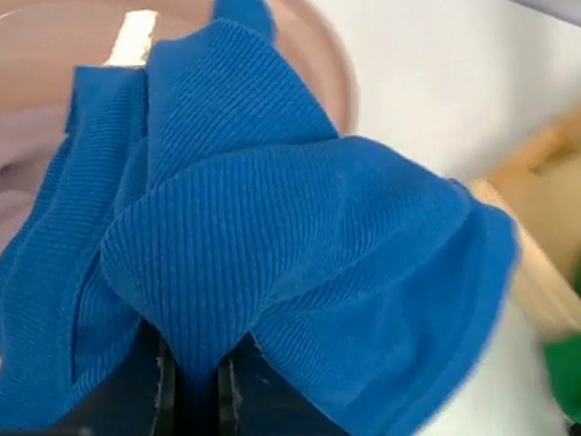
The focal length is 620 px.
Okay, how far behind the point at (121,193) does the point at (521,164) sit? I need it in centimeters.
Roughly 41.0 cm farther from the camera.
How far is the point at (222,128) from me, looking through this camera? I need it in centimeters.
I'd estimate 14.3 cm.
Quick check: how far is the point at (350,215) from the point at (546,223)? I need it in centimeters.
Roughly 50.7 cm.
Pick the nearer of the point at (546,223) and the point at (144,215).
The closer one is the point at (144,215).
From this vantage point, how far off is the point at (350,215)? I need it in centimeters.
About 13.8 cm from the camera.
